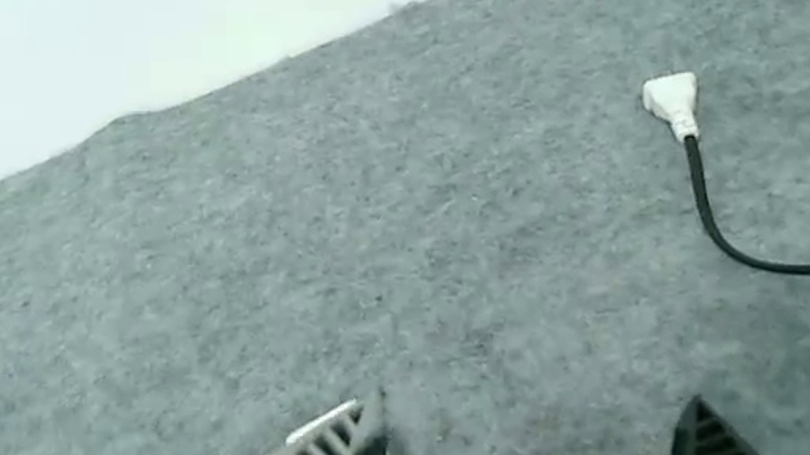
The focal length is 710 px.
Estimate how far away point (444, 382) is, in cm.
27.0
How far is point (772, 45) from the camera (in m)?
0.31
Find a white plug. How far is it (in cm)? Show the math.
Location: (668, 95)
Opposite edges: (646, 107), (695, 105)
Size in pixels = sqrt((695 - 646)^2 + (107 - 105)^2) = 49 px
Real size: about 2.1 cm
Distance = focal length * real size / size in pixels = 710 * 2.1 / 49 = 30.4 cm
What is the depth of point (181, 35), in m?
0.42
